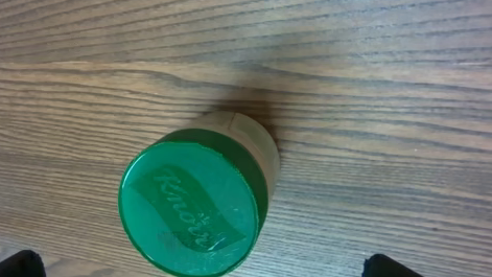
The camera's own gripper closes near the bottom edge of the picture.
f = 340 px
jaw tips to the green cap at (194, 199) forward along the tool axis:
49 mm
